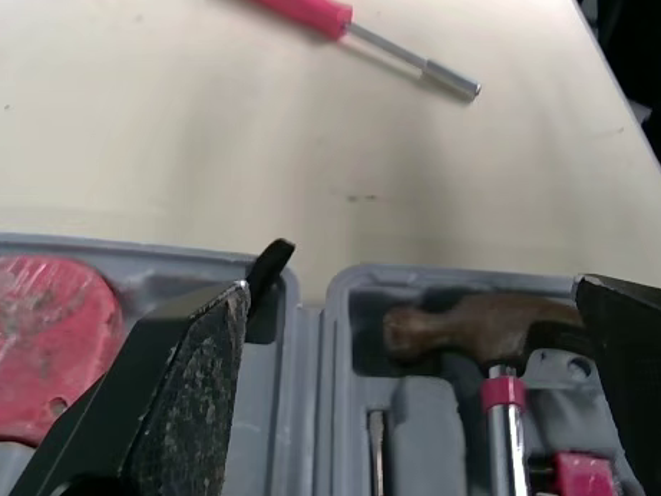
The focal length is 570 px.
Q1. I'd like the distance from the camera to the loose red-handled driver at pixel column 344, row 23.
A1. 12.2in

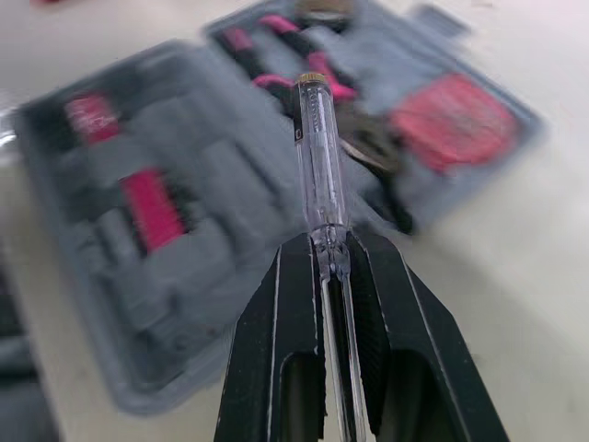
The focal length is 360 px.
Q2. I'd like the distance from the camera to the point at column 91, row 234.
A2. 7.0in

